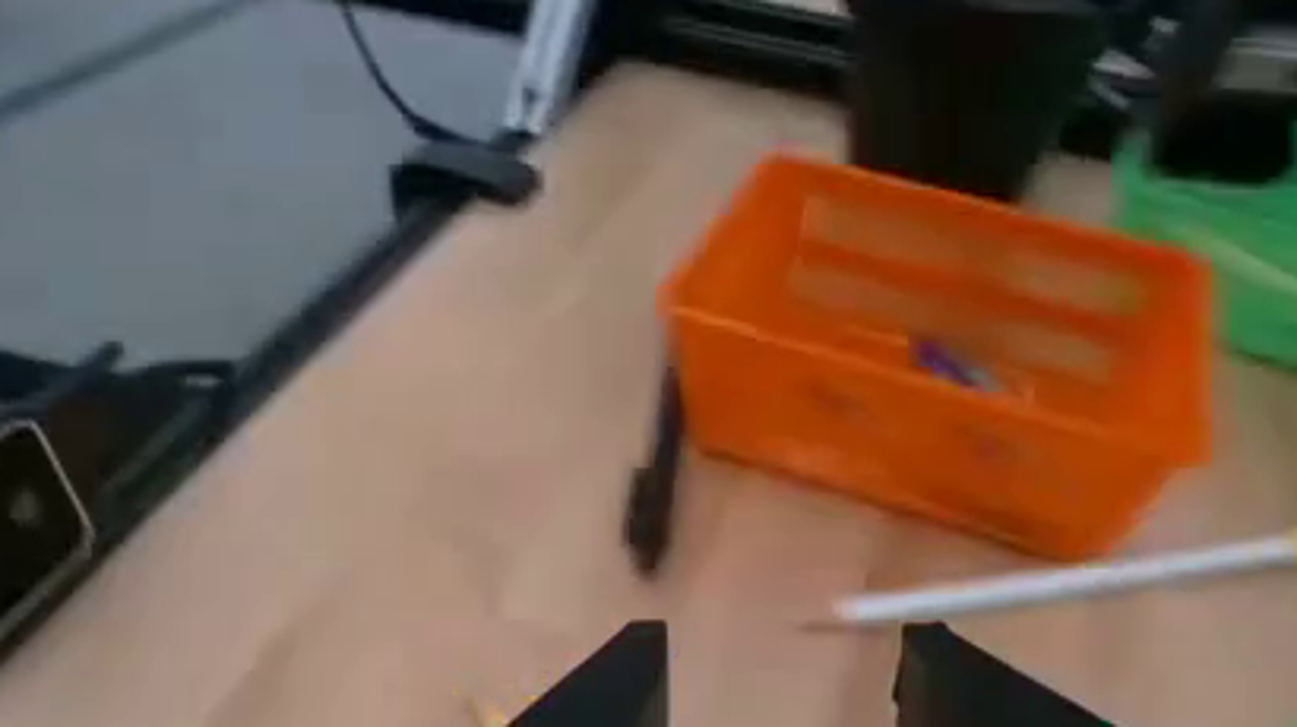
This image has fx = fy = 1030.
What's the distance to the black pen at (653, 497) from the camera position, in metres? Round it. approx. 0.30 m
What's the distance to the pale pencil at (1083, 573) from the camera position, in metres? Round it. approx. 0.29 m
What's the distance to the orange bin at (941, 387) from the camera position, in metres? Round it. approx. 0.27 m
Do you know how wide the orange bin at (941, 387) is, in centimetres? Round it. approx. 15 cm
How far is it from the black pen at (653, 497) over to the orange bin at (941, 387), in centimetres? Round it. approx. 9 cm
